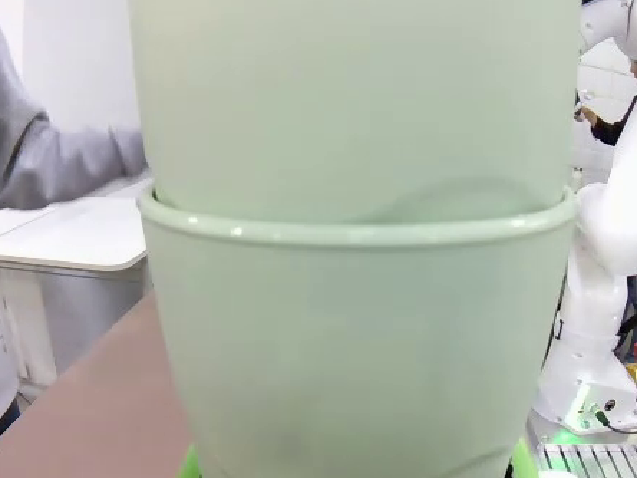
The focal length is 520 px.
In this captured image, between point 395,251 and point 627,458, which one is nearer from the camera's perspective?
point 395,251

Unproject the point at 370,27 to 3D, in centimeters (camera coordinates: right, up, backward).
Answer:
(0.6, 2.4, -5.5)

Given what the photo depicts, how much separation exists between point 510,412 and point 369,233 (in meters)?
0.044

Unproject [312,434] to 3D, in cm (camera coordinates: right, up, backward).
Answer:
(-0.1, -2.9, -7.3)

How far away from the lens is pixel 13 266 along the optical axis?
1119mm

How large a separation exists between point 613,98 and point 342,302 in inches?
155.62

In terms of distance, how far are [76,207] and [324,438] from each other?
1644mm

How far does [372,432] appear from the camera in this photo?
7.2 cm

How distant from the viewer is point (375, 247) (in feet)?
0.201

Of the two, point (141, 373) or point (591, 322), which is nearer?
point (141, 373)

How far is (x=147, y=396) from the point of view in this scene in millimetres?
600

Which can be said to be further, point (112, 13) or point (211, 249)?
point (112, 13)

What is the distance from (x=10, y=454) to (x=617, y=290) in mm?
870

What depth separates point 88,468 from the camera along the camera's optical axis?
462mm

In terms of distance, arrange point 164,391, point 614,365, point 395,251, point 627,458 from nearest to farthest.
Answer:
point 395,251
point 164,391
point 627,458
point 614,365

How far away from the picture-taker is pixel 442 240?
0.061 metres

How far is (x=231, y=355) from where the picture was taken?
0.072 meters

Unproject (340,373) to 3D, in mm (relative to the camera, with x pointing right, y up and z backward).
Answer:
(3, -18, -68)

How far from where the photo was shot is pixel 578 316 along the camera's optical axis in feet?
2.516

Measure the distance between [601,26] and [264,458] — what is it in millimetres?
768

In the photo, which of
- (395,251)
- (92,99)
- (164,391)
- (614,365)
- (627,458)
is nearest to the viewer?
(395,251)

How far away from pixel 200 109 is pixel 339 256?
0.025 m

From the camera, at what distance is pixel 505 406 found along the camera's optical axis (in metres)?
0.079
